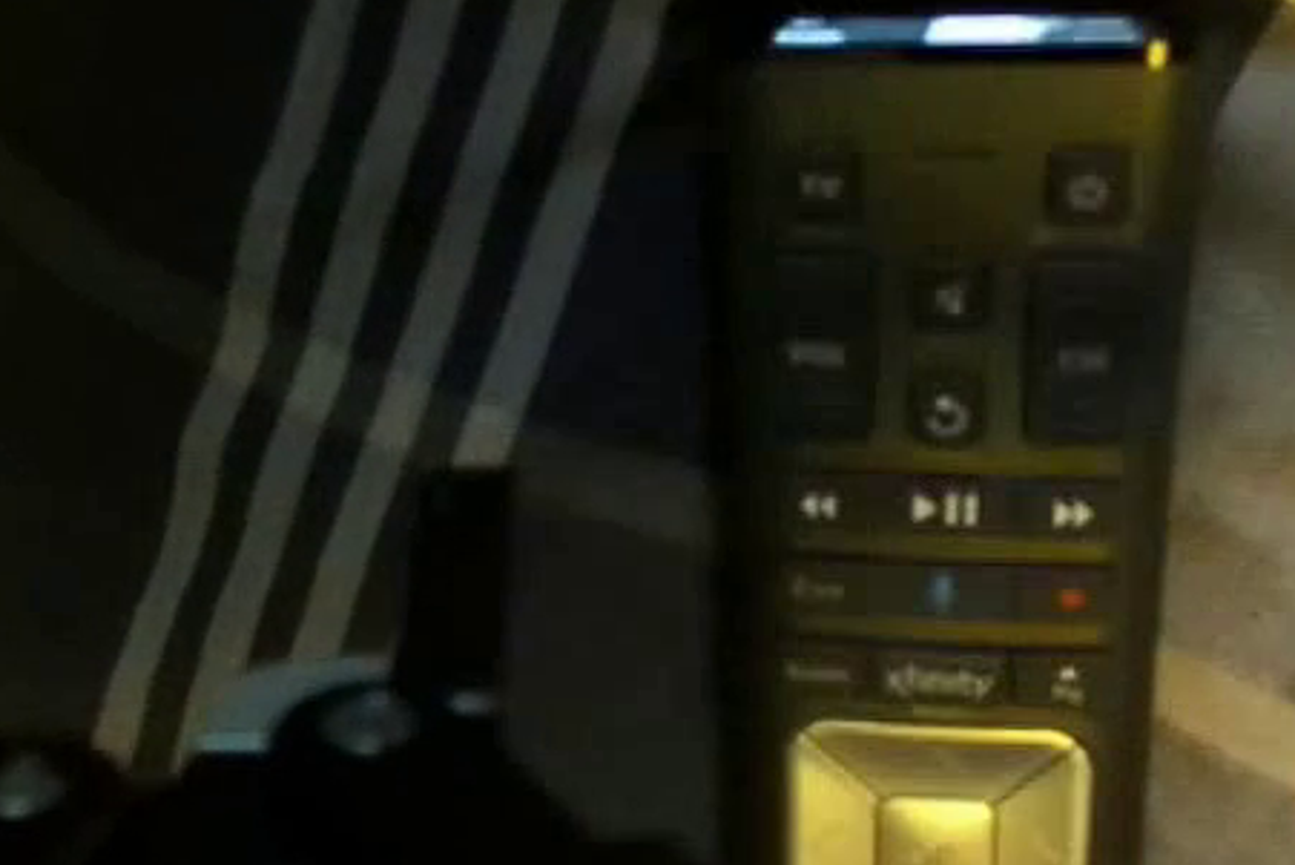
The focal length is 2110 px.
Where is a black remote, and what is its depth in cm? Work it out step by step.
Location: (960, 196)
Endpoints: (728, 494), (1161, 530)
Size in pixels = √((1161 - 728)² + (530 - 494)²) = 434 px
Physical size ≈ 4.5 cm
Depth = focal length × physical size / size in pixels = 2110 × 4.5 / 434 = 21.9 cm
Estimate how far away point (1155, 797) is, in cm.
24.7
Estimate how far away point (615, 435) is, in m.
0.24
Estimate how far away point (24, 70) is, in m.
0.27
